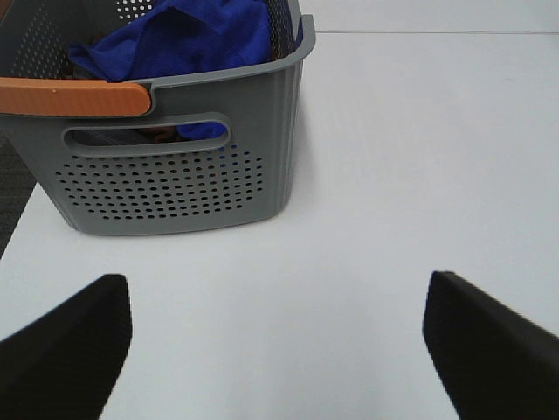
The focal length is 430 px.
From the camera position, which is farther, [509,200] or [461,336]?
[509,200]

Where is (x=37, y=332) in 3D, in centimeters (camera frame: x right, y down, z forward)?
(-4.7, 2.8, 8.5)

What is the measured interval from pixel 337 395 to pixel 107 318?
10.94 inches

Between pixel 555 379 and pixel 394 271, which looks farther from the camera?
pixel 394 271

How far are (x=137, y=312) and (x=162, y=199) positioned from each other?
102mm

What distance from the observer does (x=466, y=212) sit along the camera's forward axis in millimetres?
454

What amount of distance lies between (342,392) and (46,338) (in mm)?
299

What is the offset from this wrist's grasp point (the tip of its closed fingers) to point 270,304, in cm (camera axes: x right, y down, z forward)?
(-0.7, 7.0, 26.4)

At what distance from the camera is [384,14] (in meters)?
0.737

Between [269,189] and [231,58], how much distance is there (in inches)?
7.09

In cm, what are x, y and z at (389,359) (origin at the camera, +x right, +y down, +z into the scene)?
(9.1, 13.7, 35.3)

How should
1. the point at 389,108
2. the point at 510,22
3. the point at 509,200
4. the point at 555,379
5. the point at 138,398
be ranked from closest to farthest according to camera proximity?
the point at 555,379 → the point at 138,398 → the point at 509,200 → the point at 389,108 → the point at 510,22

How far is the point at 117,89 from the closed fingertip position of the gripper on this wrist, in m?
0.208

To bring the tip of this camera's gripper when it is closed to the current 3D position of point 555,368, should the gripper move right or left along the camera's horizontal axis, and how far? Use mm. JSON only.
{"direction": "right", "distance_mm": 47}

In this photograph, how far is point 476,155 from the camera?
0.511m

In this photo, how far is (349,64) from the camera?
0.640 meters

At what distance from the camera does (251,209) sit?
1.362ft

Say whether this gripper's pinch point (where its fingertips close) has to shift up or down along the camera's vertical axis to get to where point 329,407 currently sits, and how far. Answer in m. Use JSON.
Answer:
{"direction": "down", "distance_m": 0.132}

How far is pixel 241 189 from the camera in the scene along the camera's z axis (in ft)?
1.268

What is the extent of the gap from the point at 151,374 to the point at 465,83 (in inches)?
21.07

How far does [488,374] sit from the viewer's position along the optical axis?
0.091m

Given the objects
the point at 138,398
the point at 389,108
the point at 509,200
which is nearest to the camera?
the point at 138,398

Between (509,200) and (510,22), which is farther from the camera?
(510,22)

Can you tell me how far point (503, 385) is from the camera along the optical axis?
85mm

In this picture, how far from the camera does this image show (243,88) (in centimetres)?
29.9

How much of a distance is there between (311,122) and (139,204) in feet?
0.848

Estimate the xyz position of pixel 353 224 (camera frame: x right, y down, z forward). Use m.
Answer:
(0.078, 0.034, 0.444)
